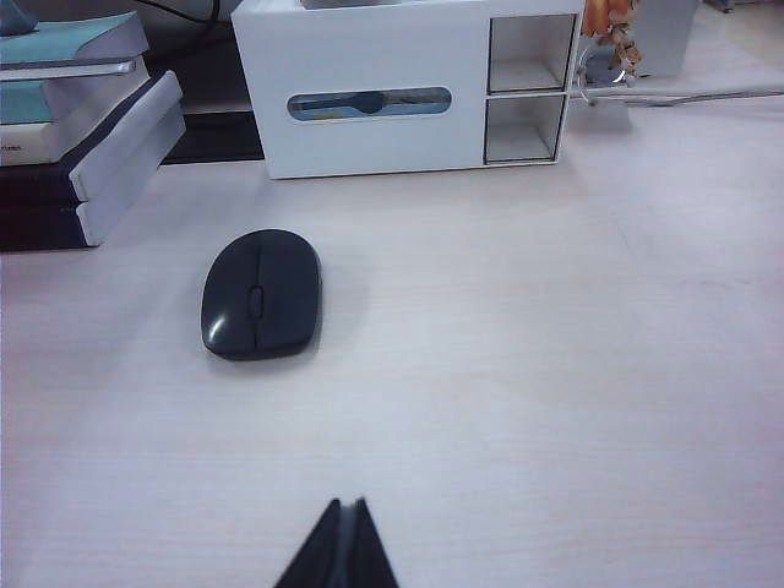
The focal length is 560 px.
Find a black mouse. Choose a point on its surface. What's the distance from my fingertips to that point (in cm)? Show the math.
Where the fingertips would meet: pixel (346, 509), depth ≈ 9.6 cm
Black mouse: pixel (262, 288), depth ≈ 29.3 cm
Forward = object depth − fingertip depth = 29.3 − 9.6 = 19.7 cm
Right of the fingertips ≈ -6.3 cm
Down from the fingertips ≈ -3.9 cm
Distance = √(forward² + right² + down²) = √(19.7² + (-6.3)² + (-3.9)²) = 21.0 cm
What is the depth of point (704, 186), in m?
0.402
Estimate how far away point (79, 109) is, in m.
0.406
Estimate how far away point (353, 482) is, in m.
0.230
